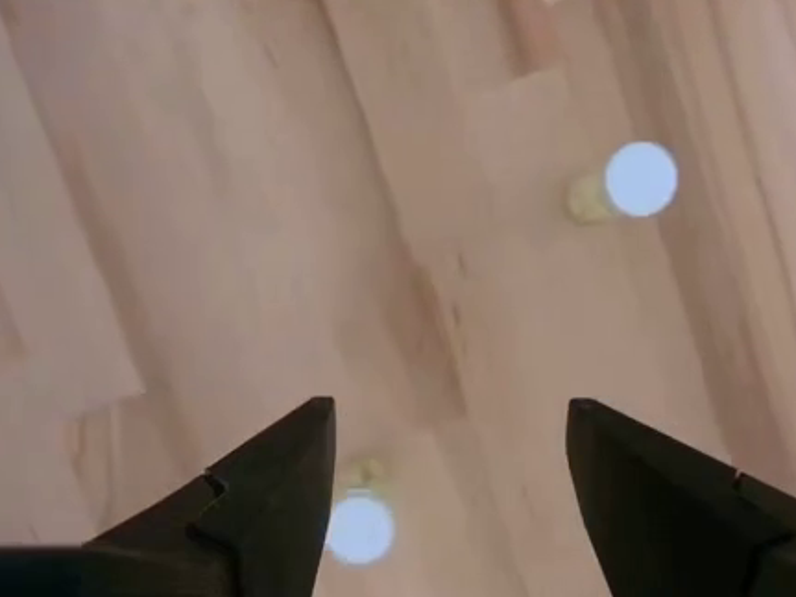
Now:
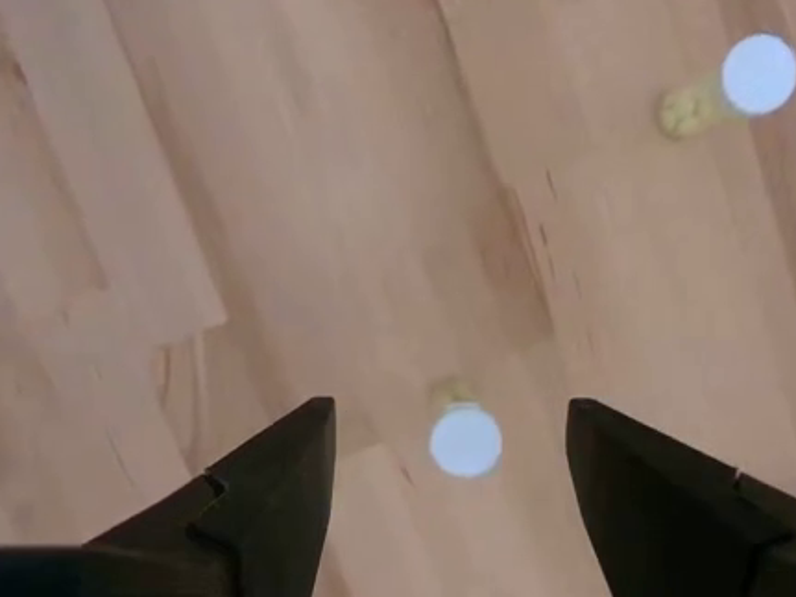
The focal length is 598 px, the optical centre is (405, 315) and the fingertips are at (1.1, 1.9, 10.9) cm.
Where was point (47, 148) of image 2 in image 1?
out of view
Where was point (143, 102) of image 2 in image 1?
[62, 175]
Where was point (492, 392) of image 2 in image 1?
[405, 469]
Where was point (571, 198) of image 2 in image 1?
[483, 280]
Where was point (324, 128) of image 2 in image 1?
[241, 205]
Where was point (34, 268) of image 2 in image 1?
out of view
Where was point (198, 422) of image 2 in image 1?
[112, 490]
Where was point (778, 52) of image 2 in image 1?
[658, 159]
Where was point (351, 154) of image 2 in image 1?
[268, 230]
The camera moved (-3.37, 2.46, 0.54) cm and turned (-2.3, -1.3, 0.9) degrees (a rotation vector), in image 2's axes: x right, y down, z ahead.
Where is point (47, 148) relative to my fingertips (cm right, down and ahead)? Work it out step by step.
In image 1: out of view, so can't triangulate
Estimated depth ≈ 27.2 cm
Right of the camera ≈ -16.5 cm
Down from the camera ≈ -7.7 cm
Offset = (right, down, depth) − fingertips = (-16.5, -7.7, 27.2) − (1.1, 1.9, 10.9) = (-17.6, -9.6, 16.3) cm
Between the fingers? no
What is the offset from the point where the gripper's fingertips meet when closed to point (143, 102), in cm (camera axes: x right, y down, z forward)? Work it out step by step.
In image 1: (62, 175)
Lens distortion: small
With the camera's turn undone = (62, 175) rotated by (2.3, 1.3, -0.9) degrees = (74, 157)
Disparity in x = 74 − 143 = -69 px
Pixels from centre = 74 − 405 = -331 px
Depth = (focal length × move right − pixels from centre × move ahead) ÷ disparity = (598 × (-3.37) − (-331) × 0.54) ÷ (-69) = (-2015.26 − (-178.74)) ÷ (-69) = -1836.52 ÷ (-69) = 26.6 cm
Right of the camera = (x − centre x) × depth ÷ focal length = (143 − 405) × 26.6 ÷ 598 = -11.7 cm
Down from the camera = (y − centre y) × depth ÷ focal length = (102 − 315) × 26.6 ÷ 598 = -9.5 cm
Offset = (right, down, depth) − fingertips = (-11.7, -9.5, 26.6) − (1.1, 1.9, 10.9) = (-12.8, -11.4, 15.7) cm
Between the fingers? no
